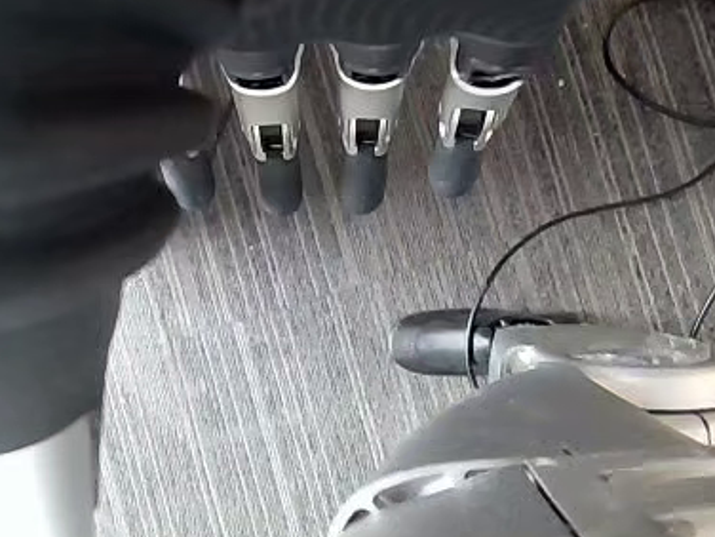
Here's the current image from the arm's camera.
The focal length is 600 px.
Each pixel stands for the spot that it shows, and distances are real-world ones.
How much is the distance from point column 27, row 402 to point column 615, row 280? Roughly 614 mm.
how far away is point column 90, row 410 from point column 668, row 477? Close to 153 mm.
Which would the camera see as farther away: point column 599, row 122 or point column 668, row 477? Point column 599, row 122 is the more distant one.
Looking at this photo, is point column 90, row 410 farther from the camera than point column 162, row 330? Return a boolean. false
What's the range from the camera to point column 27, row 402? Point column 27, row 402 sits about 62 mm away.
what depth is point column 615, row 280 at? About 606 mm from the camera.
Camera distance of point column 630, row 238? The depth is 610 mm.
